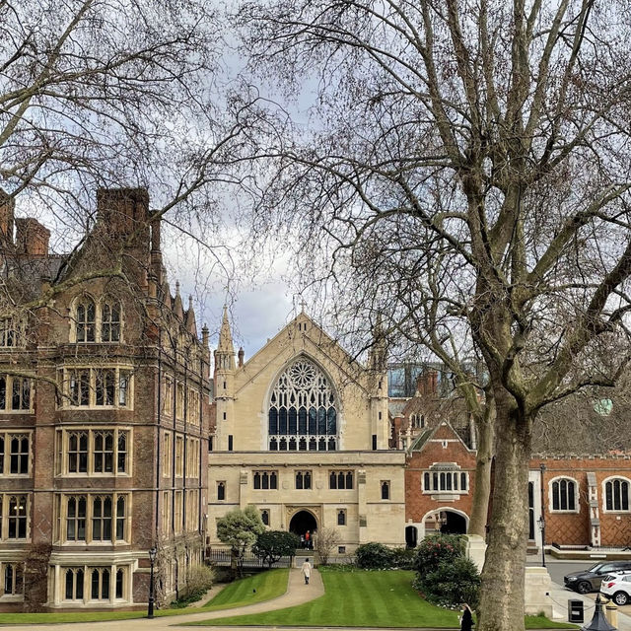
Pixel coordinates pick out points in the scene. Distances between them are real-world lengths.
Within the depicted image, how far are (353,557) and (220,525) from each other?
8.23 m

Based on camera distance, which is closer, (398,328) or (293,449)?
(398,328)

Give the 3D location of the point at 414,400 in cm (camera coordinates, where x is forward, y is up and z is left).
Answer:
(4931, -480, -558)

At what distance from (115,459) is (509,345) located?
63.5ft

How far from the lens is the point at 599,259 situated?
1048cm

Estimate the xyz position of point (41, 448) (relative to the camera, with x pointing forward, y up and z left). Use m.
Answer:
(28.52, -4.32, 8.91)

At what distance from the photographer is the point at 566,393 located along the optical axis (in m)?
10.4

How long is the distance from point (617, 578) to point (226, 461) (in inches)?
1091

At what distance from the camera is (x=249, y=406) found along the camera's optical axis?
53094mm

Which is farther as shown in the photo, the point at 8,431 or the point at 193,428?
the point at 193,428

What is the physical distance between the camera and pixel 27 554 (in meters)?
28.0

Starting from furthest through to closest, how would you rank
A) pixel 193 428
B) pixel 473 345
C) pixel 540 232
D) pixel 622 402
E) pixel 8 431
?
pixel 193 428, pixel 8 431, pixel 622 402, pixel 473 345, pixel 540 232

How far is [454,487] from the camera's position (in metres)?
50.5

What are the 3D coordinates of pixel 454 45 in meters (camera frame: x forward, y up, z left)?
(11.13, 3.43, -1.76)

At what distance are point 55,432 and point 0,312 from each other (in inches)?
766

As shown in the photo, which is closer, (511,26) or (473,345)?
(511,26)

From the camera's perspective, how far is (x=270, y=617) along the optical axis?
21.9m

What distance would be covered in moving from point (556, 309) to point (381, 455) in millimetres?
42146

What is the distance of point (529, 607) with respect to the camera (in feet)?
73.6

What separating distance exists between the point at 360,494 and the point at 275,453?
17.8 feet

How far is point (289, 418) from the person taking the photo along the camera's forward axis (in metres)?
53.0

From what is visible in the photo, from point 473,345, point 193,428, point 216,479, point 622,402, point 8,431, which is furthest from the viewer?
point 216,479

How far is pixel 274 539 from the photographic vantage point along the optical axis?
41.1m
